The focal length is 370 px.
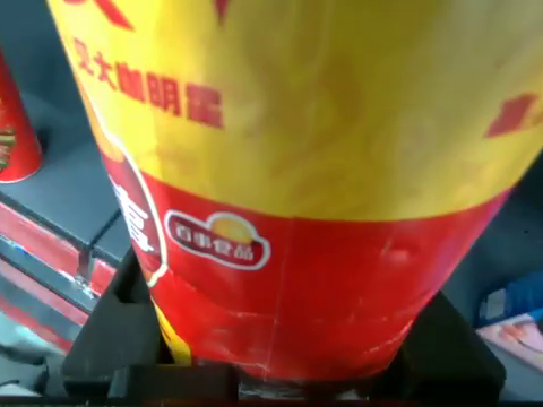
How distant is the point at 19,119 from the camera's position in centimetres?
33.0

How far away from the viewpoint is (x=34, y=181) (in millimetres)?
380

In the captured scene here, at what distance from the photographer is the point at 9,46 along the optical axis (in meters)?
0.456

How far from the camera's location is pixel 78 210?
38.1 centimetres

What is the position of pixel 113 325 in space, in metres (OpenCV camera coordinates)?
(-0.034, 0.027, 0.077)

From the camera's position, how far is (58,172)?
0.393m

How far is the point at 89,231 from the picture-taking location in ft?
1.226

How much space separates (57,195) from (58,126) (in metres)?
0.091

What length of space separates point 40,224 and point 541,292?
500 mm

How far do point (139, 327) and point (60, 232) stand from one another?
0.348 m

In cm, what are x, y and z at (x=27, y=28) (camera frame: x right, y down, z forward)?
(-33.9, -24.4, 48.0)

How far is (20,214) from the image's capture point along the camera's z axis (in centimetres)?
36.6

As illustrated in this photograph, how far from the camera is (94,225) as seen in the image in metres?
0.378

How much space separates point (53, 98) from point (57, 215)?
159mm

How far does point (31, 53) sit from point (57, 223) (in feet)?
0.838

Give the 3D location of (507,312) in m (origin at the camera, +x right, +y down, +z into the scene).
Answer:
(0.237, 0.111, 0.398)

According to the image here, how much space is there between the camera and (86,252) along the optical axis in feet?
1.219
